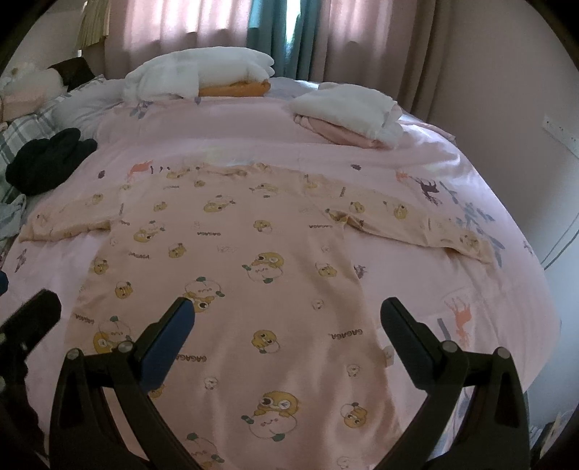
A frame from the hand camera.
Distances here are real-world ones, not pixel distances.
The vector from the point at 184,303 to the point at 328,330 has a length of 15.0 cm.
The vector from the point at 408,83 to the point at 211,54 has a length of 123.7 cm.
The vector from the point at 288,396 to the point at 375,66 has a length of 147.6 cm.
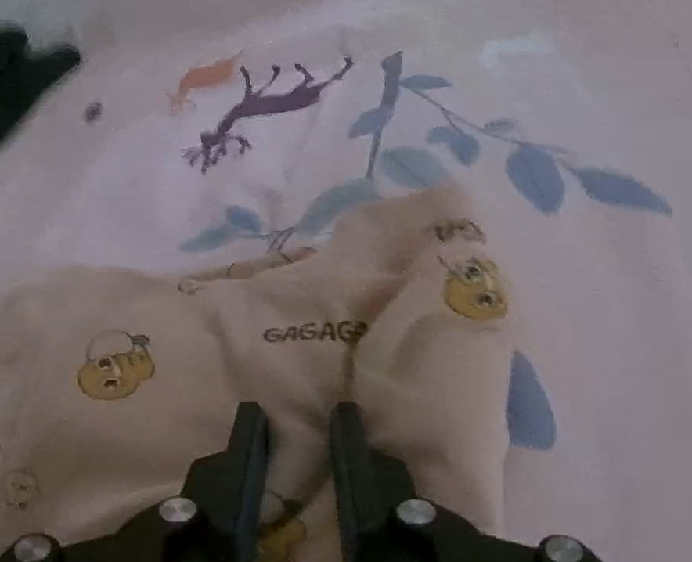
The vector from the point at 329,294 to the point at 493,156 has a length of 8.2 cm.
The vector from the point at 548,516 to the point at 354,193 has a length of 12.3 cm.
The vector from the point at 285,507 to the point at 502,106 has a length of 17.2 cm.
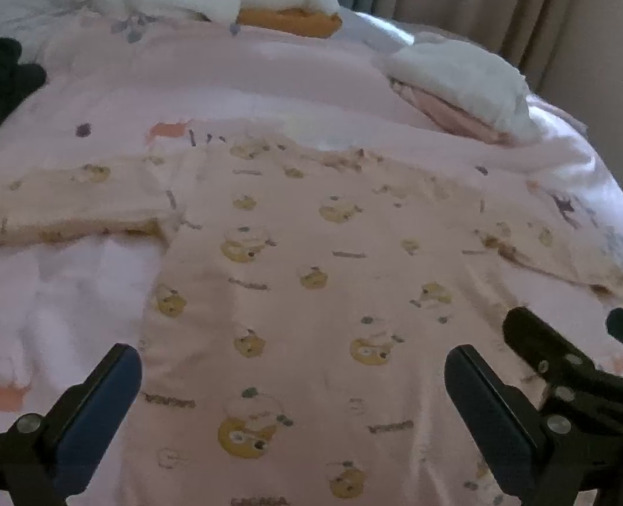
The vector from the point at 532,243 to the point at 520,249 has a length of 3.6 cm.
The vector from the point at 310,222 to the point at 65,379 has a length of 22.7 cm.
The vector from the point at 230,431 to the point at 245,0 has a length of 67.5 cm.
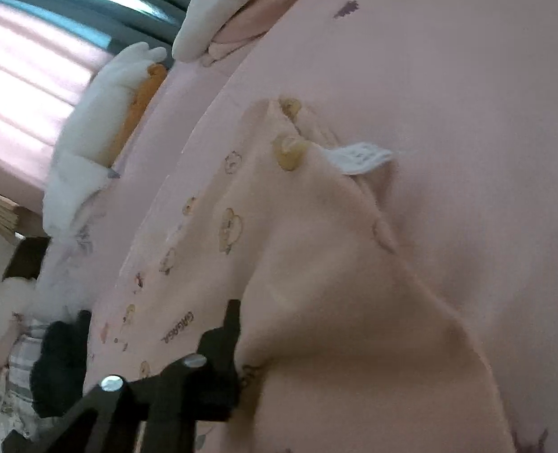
The vector from the point at 367,29 to the point at 384,169 has a length of 11.9 cm.
The vector from the point at 61,351 to the point at 48,298 has a length of 34.1 cm.
The vector from the point at 76,250 to the point at 93,154 has a length of 27.2 cm.
